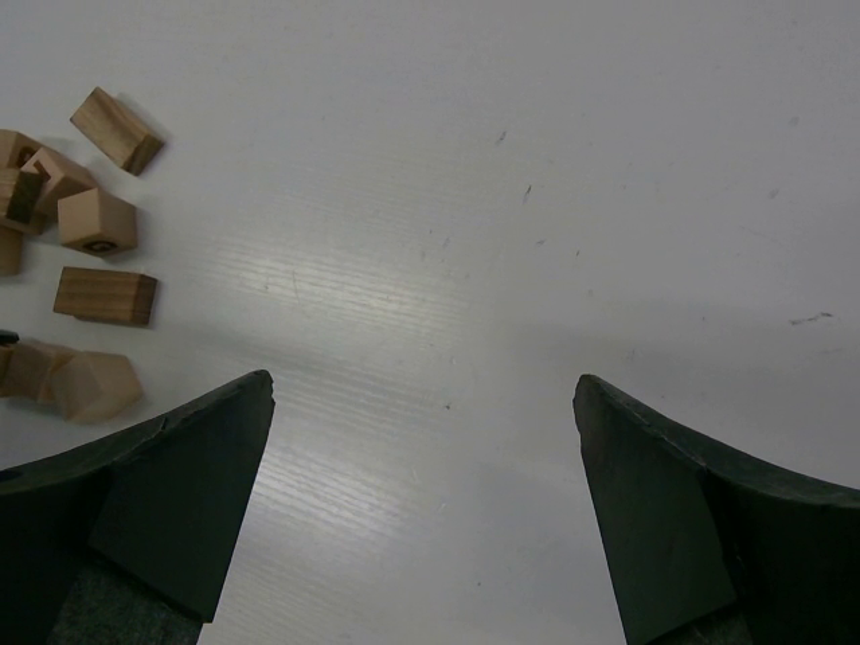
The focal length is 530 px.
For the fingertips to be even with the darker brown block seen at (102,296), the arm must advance 5.1 inches.
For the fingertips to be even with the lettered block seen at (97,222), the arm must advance 6.2 inches.
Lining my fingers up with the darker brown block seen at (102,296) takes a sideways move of 7.9 inches left.
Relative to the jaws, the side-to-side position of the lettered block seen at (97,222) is 7.8 inches left.
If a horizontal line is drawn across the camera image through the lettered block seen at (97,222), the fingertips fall below it.
